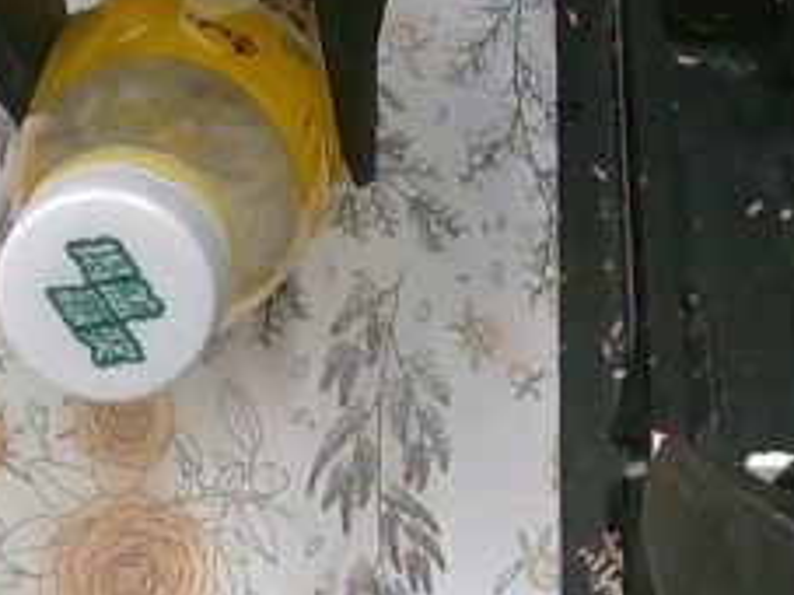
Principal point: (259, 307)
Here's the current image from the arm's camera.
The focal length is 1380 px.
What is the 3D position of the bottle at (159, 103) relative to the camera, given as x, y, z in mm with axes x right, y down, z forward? (-15, -31, 210)
